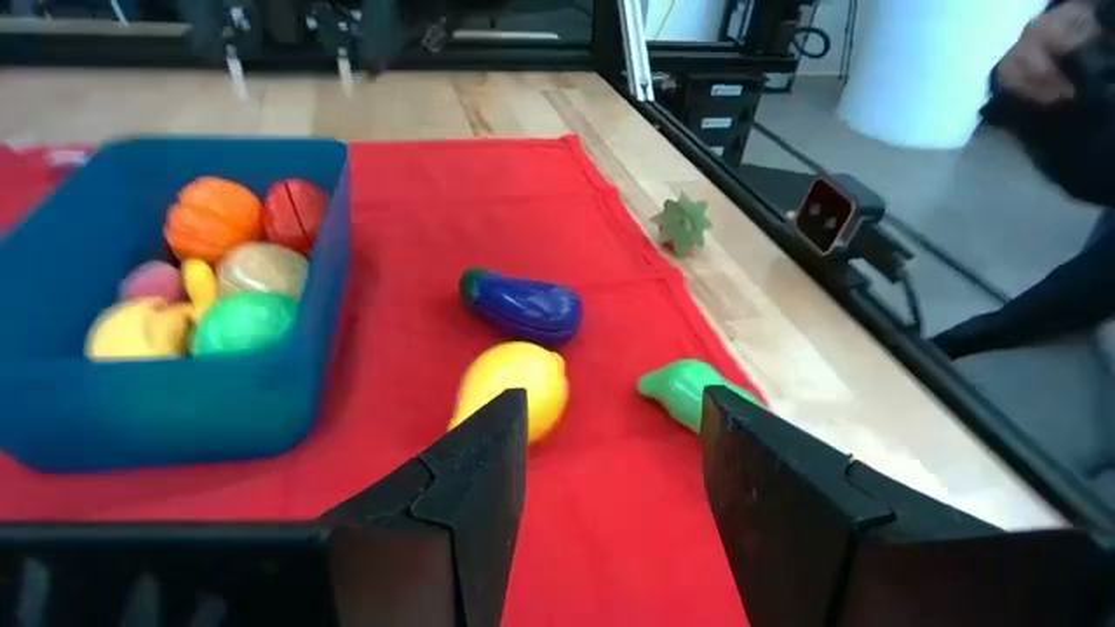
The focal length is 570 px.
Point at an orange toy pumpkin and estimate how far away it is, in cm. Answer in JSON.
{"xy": [215, 215], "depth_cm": 29.6}
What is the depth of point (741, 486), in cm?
8.3
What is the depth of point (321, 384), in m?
0.250
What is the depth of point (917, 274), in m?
2.010
